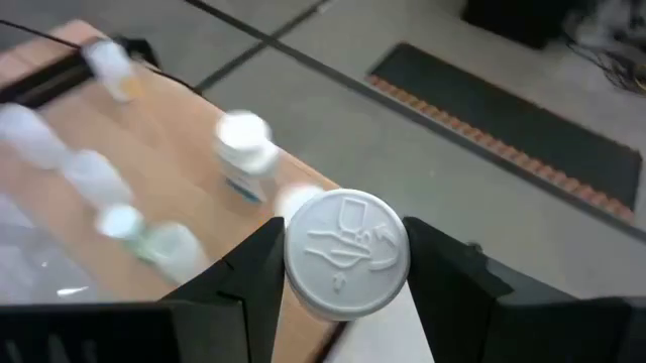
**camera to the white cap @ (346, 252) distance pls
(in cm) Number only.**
9.9

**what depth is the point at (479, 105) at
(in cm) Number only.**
183.7

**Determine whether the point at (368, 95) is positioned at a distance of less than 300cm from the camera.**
yes

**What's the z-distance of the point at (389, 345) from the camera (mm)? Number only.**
314

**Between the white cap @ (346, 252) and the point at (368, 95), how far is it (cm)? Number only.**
182.2

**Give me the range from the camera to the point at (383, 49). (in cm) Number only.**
205.5

